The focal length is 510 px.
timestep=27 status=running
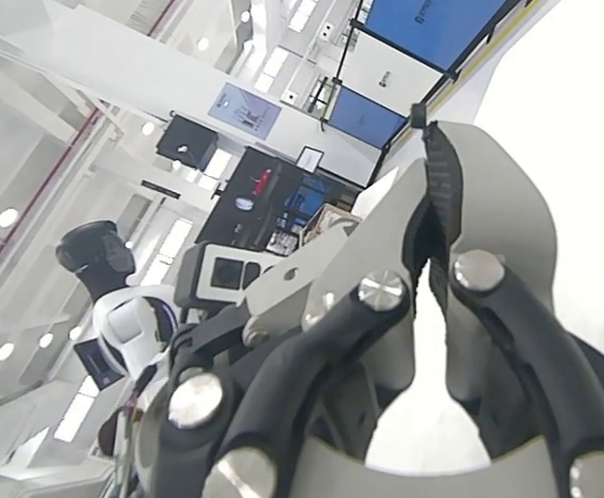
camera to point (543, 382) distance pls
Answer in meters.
0.07 metres.
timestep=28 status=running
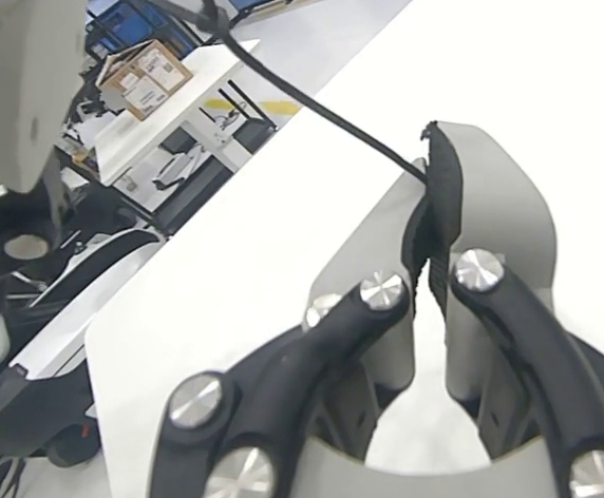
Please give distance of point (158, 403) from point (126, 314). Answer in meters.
0.16 metres.
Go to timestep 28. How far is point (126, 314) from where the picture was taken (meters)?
0.53 metres.
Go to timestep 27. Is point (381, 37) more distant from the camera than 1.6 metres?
Yes.
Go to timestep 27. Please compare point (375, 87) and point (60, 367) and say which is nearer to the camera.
Point (375, 87).
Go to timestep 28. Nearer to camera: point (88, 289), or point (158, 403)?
Point (158, 403).
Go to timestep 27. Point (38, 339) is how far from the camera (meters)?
7.86 metres.
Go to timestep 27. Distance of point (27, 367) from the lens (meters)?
7.91 metres.
